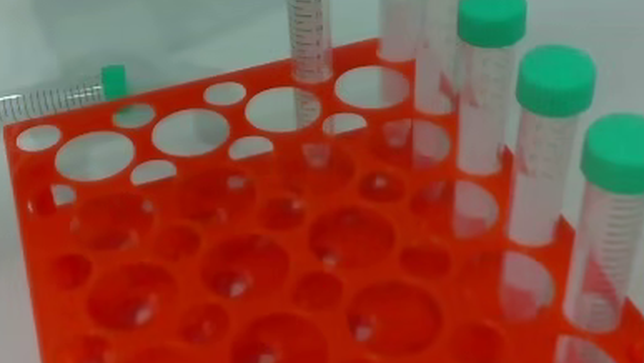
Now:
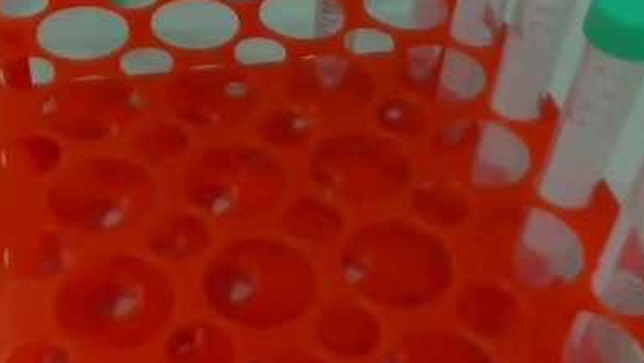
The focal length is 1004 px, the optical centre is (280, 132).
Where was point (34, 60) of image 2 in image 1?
[55, 187]
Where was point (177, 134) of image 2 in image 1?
[189, 232]
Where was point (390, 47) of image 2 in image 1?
[364, 126]
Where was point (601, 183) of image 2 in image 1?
[561, 219]
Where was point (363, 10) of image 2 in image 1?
[336, 98]
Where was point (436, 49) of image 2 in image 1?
[406, 121]
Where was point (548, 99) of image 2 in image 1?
[506, 151]
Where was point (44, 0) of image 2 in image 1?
[57, 133]
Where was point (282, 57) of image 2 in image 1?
[271, 150]
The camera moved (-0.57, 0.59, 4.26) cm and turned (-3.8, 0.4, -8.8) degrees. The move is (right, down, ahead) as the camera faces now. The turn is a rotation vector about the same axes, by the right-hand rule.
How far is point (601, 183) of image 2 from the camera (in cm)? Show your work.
In image 1: (561, 219)
Lens distortion: small
Corrected for the turn = (561, 219) rotated by (3.8, -0.4, 8.8) degrees = (541, 193)
Parallax in x = 541 − 601 = -60 px
Pixels from centre = 541 − 280 = 261 px
Depth = (focal length × move right − pixels from centre × move ahead) / parallax = (1004 × (-0.57) − 261 × 4.26) / (-60) = (-572.28 − 1111.86) / (-60) = -1684.14 / (-60) = 28.1 cm
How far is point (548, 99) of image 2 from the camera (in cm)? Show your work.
In image 1: (506, 151)
Lens distortion: small
Corrected for the turn = (506, 151) rotated by (3.8, -0.4, 8.8) degrees = (498, 118)
Parallax in x = 498 − 548 = -50 px
Pixels from centre = 498 − 280 = 218 px
Depth = (focal length × move right − pixels from centre × move ahead) / parallax = (1004 × (-0.57) − 218 × 4.26) / (-50) = (-572.28 − 928.68) / (-50) = -1500.96 / (-50) = 30.0 cm
